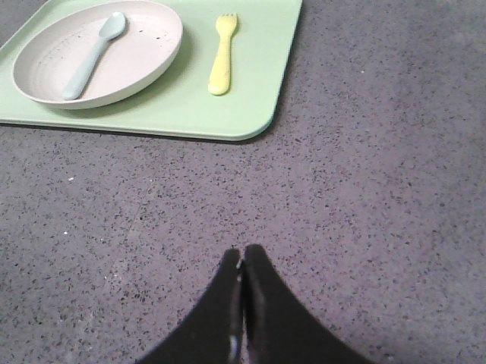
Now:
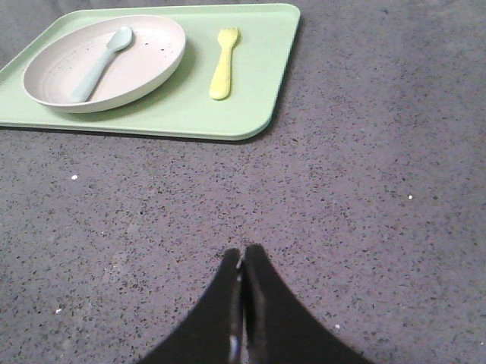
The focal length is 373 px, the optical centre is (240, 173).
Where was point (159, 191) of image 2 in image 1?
[159, 195]
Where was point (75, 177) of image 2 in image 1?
[72, 178]
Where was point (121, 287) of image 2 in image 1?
[123, 297]
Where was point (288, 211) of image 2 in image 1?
[292, 217]
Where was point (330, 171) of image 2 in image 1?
[334, 175]
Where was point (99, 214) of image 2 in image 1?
[97, 219]
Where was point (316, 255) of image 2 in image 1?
[320, 265]
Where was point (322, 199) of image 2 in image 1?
[326, 205]
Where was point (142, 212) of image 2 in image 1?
[142, 218]
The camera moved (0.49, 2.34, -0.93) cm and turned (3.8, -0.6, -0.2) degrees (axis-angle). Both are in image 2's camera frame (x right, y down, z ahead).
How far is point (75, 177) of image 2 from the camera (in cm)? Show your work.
In image 1: (72, 178)
Lens distortion: small
With the camera's turn undone = (72, 178) rotated by (-3.8, 0.6, 0.2) degrees = (76, 202)
Disparity in y = 202 - 177 = 25 px
Pixels from centre = 202 - 173 = 29 px
Depth = (focal length × move down - pixels from centre × move ahead) / disparity = (373 × 2.34 - 29 × (-0.93)) / 25 = (872.82 - (-26.97)) / 25 = 899.79 / 25 = 36.0 cm
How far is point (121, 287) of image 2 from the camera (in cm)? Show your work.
In image 1: (123, 297)
Lens distortion: small
With the camera's turn undone = (123, 297) rotated by (-3.8, 0.6, 0.2) degrees = (124, 324)
Disparity in y = 324 - 287 = 37 px
Pixels from centre = 324 - 173 = 151 px
Depth = (focal length × move down - pixels from centre × move ahead) / disparity = (373 × 2.34 - 151 × (-0.93)) / 37 = (872.82 - (-140.43)) / 37 = 1013.25 / 37 = 27.4 cm
